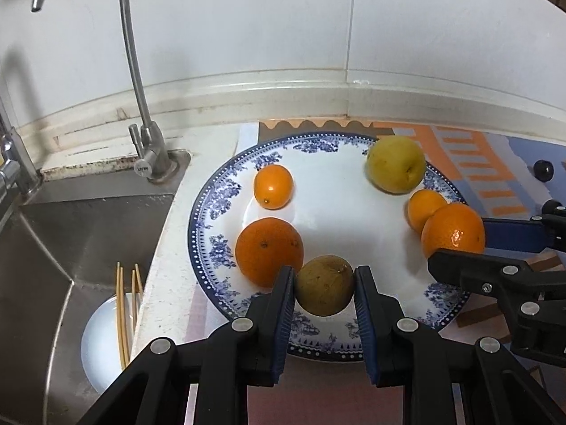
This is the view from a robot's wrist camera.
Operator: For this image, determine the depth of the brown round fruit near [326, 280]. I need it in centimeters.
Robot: Maybe 10.5 cm.
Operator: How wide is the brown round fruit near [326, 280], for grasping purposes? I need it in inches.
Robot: 0.9 in wide.
